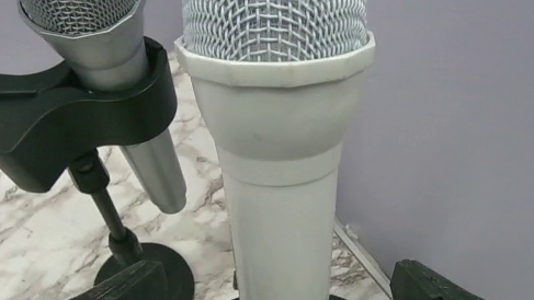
From the camera's view, the hand is located, with respect to the darker microphone at (86, 7), on the right.
If the pale grey microphone at (276, 203) were picked up and set down at the spring clip at (53, 110), it would have traveled across the image to the left.
Vertical direction of the darker microphone at (86, 7) from the pale grey microphone at (276, 203) in the frame: up
Along the camera's depth axis, the pale grey microphone at (276, 203) relative to the spring clip at (53, 110) is closer.
Sliding the darker microphone at (86, 7) over to the spring clip at (53, 110) would move it in the image in this vertical direction: down.
